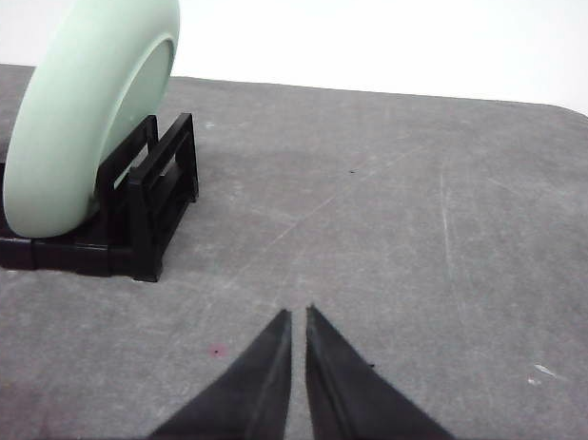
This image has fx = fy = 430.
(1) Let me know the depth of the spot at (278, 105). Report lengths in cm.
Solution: 60.5 cm.
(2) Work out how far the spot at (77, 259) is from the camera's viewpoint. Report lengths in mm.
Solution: 291 mm.
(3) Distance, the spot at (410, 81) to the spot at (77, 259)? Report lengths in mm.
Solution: 560 mm.
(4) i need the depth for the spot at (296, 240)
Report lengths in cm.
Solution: 34.2 cm.
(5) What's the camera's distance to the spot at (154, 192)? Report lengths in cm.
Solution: 29.2 cm.
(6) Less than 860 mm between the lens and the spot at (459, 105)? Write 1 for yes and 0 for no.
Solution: 1
